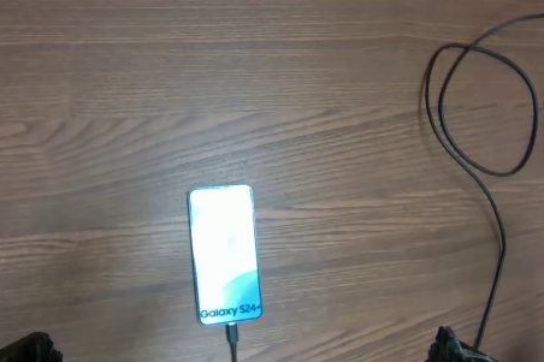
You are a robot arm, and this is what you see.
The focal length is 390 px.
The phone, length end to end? around 157 mm
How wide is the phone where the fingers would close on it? around 74 mm
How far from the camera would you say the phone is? around 456 mm
